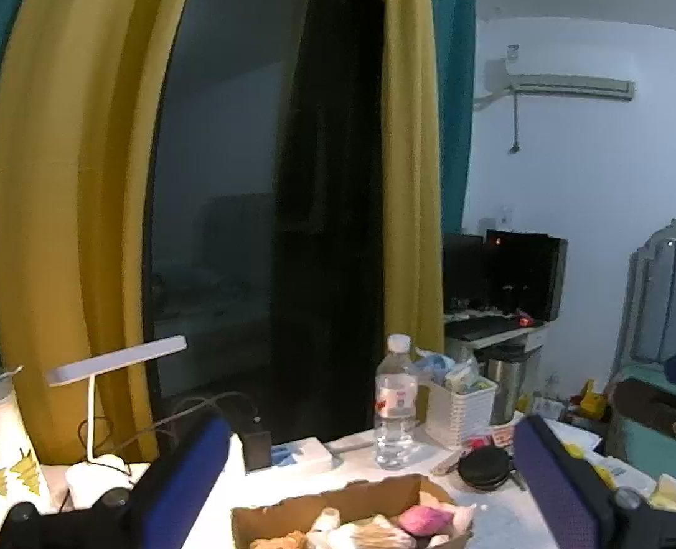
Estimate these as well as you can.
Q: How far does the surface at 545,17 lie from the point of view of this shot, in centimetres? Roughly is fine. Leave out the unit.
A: 183
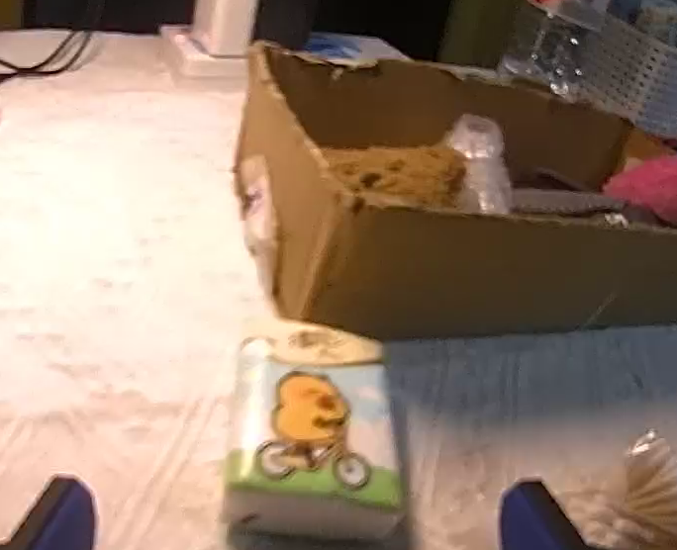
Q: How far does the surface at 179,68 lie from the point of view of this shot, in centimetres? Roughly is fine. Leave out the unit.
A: 37
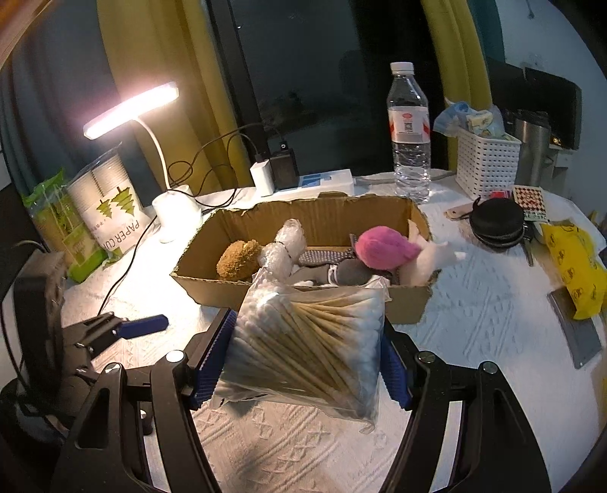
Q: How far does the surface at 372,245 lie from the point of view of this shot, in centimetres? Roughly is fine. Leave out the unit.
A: 18
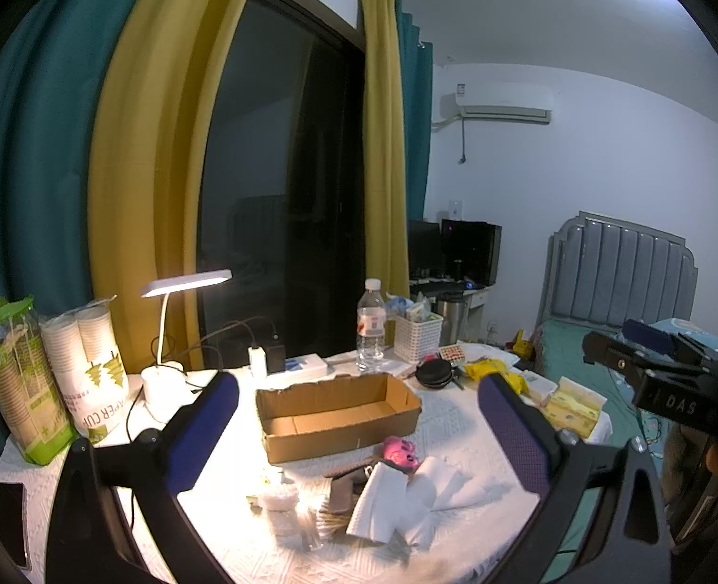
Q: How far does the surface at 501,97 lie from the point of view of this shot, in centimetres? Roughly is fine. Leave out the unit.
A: 180
